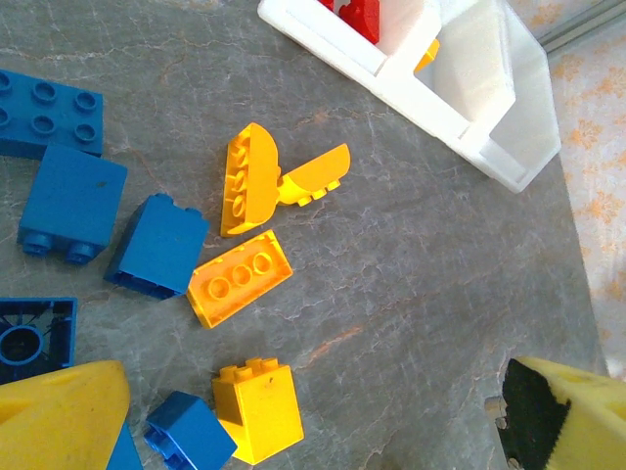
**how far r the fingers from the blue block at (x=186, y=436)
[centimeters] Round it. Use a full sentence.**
Right now, the blue block at (x=186, y=436) is 10cm from the gripper tips.

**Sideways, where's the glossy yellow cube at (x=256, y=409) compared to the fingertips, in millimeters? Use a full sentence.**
Seen from the wrist camera, the glossy yellow cube at (x=256, y=409) is offset from the fingertips by 27mm to the left.

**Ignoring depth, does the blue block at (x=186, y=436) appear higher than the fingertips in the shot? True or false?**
False.

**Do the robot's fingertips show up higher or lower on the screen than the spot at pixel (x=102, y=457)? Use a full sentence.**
In the shot, the robot's fingertips appear higher than the spot at pixel (x=102, y=457).

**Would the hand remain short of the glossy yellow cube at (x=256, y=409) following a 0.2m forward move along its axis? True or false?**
false

